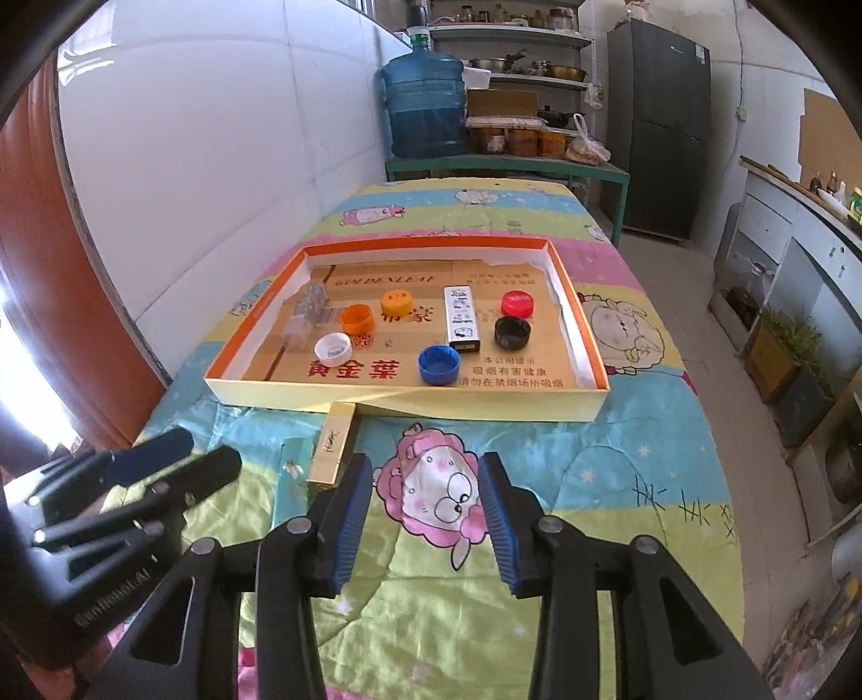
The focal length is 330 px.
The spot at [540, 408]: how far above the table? 0.6 inches
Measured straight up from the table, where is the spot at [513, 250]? 0.7 inches
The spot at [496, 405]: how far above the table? 0.7 inches
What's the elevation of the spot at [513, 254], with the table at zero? 0.6 inches
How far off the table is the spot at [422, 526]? 0.0 inches
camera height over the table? 7.2 inches
